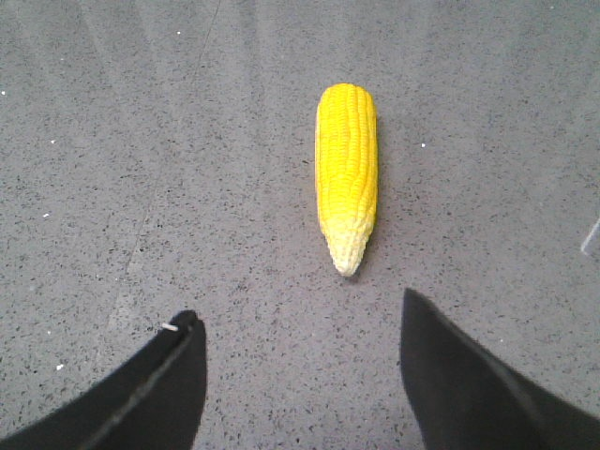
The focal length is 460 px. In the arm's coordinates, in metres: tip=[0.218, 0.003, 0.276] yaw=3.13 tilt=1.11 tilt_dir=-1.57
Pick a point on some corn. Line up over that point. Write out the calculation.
Corn: at (347, 114)
Going straight down, the gripper lands: below the picture
Error right in the picture ≈ 0.032 m
Error up in the picture ≈ 0.251 m
Picture right, in the arm's axes = (cos(yaw), sin(yaw)) = (cos(3.13), sin(3.13)) = (-1.000, 0.012)
Picture up, in the arm's axes = (-sin(yaw), cos(yaw)) = (-0.012, -1.000)
Move = error right × picture right + error up × picture up = 0.032 × (-1.000, 0.012) + 0.251 × (-0.012, -1.000) = (-0.035, -0.251) m
Goal = tip + move = (0.218, 0.003) + (-0.035, -0.251) = (0.183, -0.248) m
Distance to move = √((-0.035)² + (-0.251)²) = 0.253 m
Lined up before moving (within 0.02 m)? 0.253 ≥ 0.02, so no
